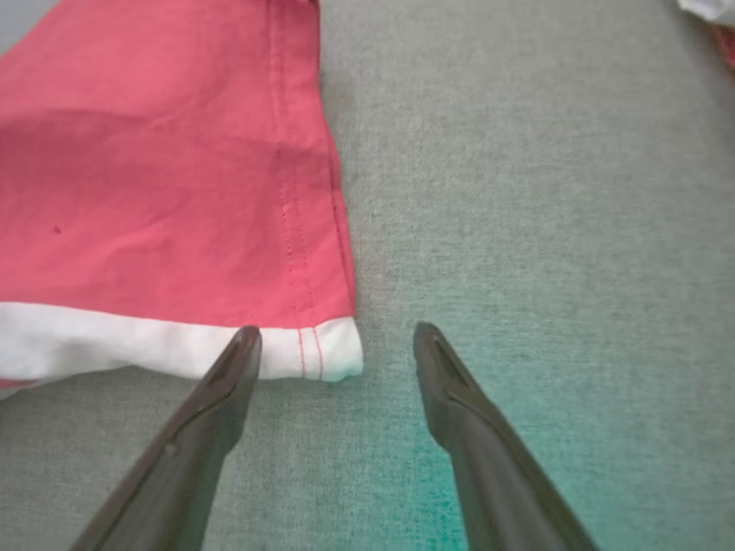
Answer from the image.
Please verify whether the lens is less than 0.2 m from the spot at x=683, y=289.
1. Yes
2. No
1
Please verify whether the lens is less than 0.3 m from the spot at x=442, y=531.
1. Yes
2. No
1
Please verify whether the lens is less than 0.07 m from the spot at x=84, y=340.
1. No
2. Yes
1
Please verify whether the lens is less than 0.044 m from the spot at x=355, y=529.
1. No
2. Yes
1
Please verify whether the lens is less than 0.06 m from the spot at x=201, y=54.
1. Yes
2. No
2
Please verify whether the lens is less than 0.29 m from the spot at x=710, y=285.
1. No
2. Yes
2
